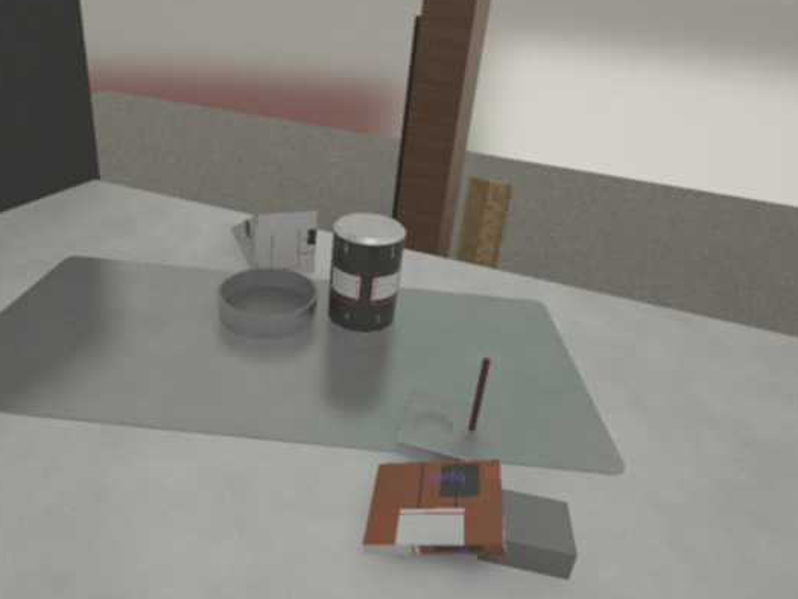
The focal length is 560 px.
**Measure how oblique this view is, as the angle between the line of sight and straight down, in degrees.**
61°

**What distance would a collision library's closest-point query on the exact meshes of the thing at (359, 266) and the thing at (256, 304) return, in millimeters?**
11 millimeters

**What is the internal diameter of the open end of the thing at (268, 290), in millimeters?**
100 millimeters

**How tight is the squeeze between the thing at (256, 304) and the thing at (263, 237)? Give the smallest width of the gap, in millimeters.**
25 millimeters

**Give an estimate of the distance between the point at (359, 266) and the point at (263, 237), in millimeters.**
159 millimeters

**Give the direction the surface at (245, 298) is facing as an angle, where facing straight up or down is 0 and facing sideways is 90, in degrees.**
1°

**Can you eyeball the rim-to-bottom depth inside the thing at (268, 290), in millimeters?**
23 millimeters

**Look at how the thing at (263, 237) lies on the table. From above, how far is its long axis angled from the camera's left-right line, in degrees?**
64°

